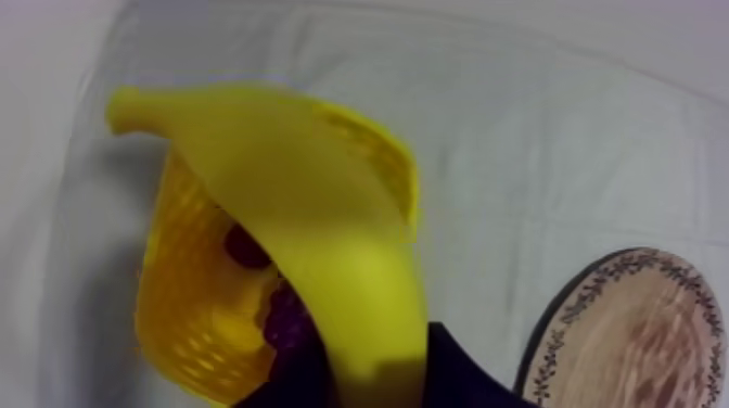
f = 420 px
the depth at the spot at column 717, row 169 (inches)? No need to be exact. ~18 inches
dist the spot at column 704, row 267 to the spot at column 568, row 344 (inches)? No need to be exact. ~10 inches
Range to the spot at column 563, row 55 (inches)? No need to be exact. ~18 inches
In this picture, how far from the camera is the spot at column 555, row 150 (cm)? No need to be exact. ~44 centimeters
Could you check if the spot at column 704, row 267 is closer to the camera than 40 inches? Yes
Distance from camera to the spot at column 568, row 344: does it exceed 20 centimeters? Yes
